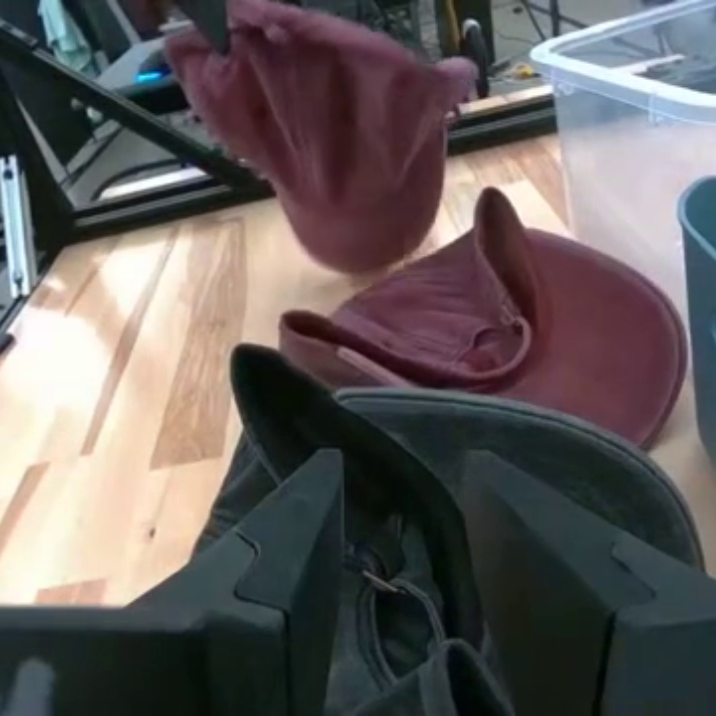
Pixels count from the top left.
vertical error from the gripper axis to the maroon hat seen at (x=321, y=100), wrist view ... Up by 6.7 centimeters.
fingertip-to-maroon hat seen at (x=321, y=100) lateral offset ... Left by 2.4 centimeters.
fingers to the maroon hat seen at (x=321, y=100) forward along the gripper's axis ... 32.0 centimeters.
